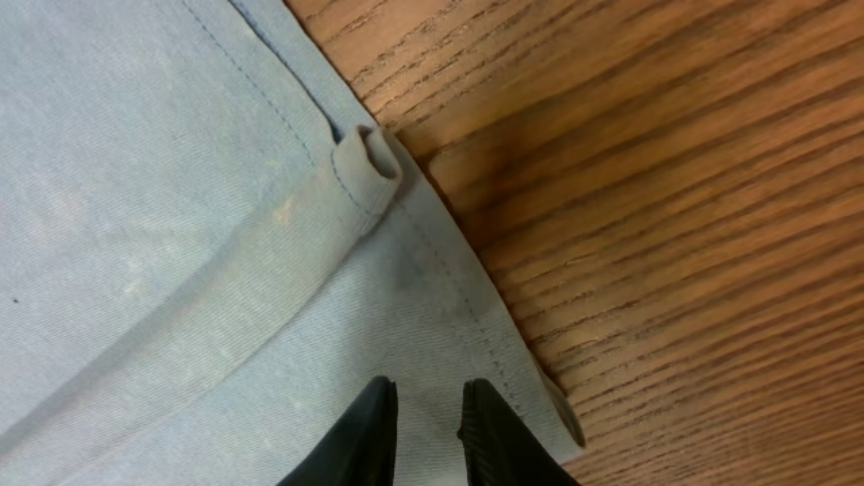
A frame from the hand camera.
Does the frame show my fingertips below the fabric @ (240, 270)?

Yep.

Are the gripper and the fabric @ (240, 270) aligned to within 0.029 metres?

Nope.

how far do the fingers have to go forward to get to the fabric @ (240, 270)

~0.039 metres.

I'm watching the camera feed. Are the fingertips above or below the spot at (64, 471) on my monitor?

Above.

